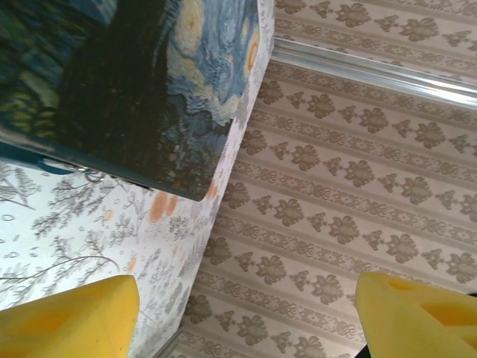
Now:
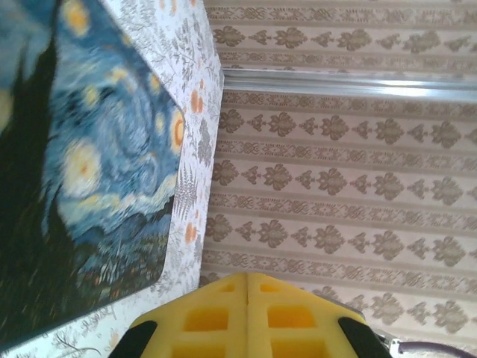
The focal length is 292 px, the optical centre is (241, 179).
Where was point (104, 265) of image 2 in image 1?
[178, 145]
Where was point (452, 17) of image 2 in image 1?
out of view
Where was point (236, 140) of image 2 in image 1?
[271, 112]
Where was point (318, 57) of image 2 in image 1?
[375, 42]
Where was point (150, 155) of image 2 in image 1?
[231, 59]
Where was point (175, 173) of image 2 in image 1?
[239, 97]
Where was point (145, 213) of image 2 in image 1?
[213, 118]
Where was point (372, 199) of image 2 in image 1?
[396, 199]
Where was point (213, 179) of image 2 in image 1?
[241, 145]
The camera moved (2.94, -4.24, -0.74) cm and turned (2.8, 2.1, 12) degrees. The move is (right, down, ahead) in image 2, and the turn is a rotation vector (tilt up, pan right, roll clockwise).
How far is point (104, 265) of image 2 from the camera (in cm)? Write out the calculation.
Same point in image 1: (178, 145)
Lens distortion: small
With the camera's turn undone = (178, 145) rotated by (-2.8, -2.1, -12) degrees = (163, 174)
Shift in y = 174 - 265 = -91 px
Pixels from centre = 174 - 179 = -5 px
Depth = (focal length × move down - pixels from centre × move ahead) / shift = (292 × (-4.24) - (-5) × (-0.74)) / (-91) = (-1238.08 - 3.7) / (-91) = -1241.78 / (-91) = 13.6 cm
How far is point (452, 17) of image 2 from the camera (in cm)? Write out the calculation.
Same point in image 1: out of view, so can't triangulate
Depth ≈ 53.3 cm
